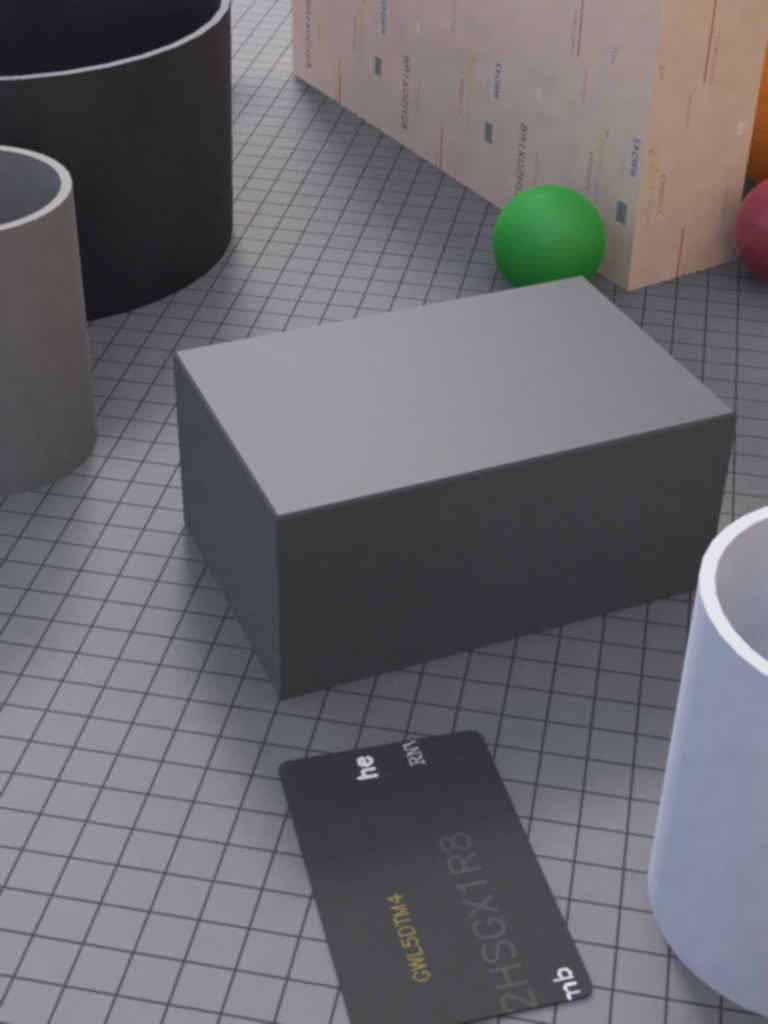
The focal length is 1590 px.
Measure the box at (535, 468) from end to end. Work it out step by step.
True size ~ 16.1 cm
Edge pixels: (190, 533), (734, 431)
Size in the image = sqrt((734 - 190)**2 + (533 - 431)**2) = 553 px
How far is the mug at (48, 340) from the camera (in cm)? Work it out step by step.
True size ~ 10.1 cm
Edge pixels: (48, 157), (48, 484)
Size in the image = 484 - 157 = 327 px
Depth = focal length * true size / size in the image = 1590 * 10.1 / 327 = 49.1 cm
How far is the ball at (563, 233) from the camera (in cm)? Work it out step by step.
True size ~ 4.1 cm
Edge pixels: (492, 239), (604, 230)
Size in the image = sqrt((604 - 492)**2 + (239 - 230)**2) = 112 px
Depth = focal length * true size / size in the image = 1590 * 4.1 / 112 = 58.2 cm
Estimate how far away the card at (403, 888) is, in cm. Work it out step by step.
True size ~ 5.4 cm
Edge pixels: (319, 913), (533, 851)
Size in the image = sqrt((533 - 319)**2 + (913 - 851)**2) = 223 px
Depth = focal length * true size / size in the image = 1590 * 5.4 / 223 = 38.5 cm
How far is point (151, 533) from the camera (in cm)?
48.2
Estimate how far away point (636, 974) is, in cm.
35.2
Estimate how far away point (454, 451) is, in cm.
41.1
